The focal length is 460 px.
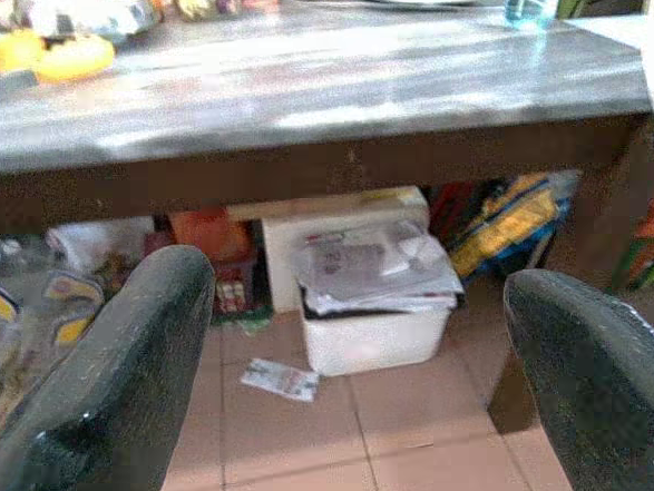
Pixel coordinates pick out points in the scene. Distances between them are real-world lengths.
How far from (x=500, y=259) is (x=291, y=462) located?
62.0 centimetres

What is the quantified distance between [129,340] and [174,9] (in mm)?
688

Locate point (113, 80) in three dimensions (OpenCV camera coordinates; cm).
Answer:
(-19.8, -15.2, 42.1)

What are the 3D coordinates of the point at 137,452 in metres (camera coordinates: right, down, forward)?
(-0.028, 0.030, 0.066)

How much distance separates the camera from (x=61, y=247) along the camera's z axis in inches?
36.22

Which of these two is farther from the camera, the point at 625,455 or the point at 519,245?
the point at 519,245

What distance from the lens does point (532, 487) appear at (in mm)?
798

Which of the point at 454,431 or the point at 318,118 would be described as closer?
the point at 318,118

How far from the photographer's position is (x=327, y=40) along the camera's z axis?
525 mm

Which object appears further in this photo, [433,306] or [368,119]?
[433,306]

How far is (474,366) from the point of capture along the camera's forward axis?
99.2 centimetres

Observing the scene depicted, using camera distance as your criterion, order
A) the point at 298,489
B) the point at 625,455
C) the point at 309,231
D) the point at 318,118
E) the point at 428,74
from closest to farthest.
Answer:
the point at 625,455
the point at 318,118
the point at 428,74
the point at 298,489
the point at 309,231

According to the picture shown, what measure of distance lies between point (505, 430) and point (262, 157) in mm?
772

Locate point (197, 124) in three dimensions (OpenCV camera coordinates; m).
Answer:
(-0.097, -0.091, 0.343)

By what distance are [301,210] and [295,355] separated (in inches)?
12.80

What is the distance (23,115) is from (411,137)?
0.312m

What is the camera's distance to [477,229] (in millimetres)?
968

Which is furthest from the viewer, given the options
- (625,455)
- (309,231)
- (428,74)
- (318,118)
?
(309,231)

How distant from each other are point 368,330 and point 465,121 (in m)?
0.570

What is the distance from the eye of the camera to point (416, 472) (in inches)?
32.38

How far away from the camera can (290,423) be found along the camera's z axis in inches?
35.24

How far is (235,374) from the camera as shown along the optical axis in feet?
3.214

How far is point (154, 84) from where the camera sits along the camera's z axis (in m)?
0.409
